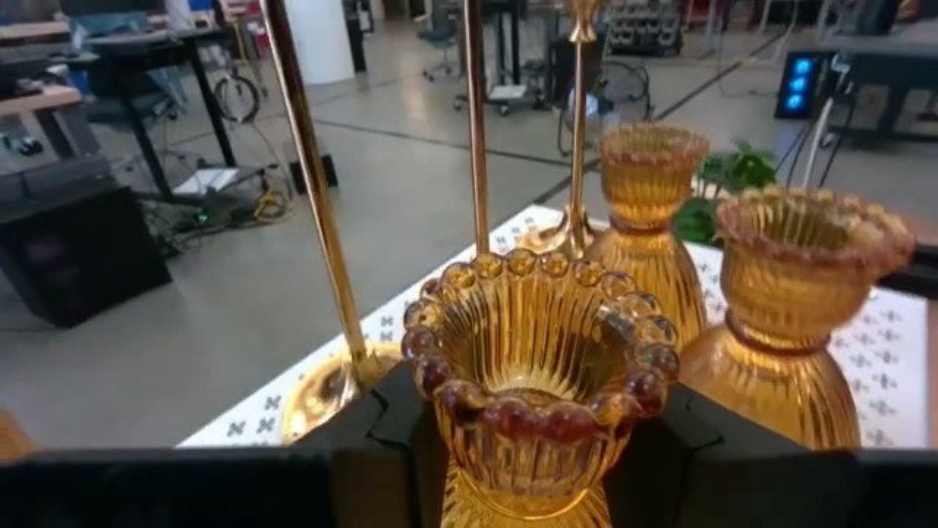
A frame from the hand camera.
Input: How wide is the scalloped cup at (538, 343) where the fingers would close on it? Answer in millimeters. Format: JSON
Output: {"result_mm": 43}
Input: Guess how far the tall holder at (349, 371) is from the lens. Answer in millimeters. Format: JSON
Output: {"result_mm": 175}
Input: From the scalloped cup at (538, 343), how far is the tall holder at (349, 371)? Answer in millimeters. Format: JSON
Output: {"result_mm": 98}
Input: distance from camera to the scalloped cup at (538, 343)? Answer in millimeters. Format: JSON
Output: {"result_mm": 100}
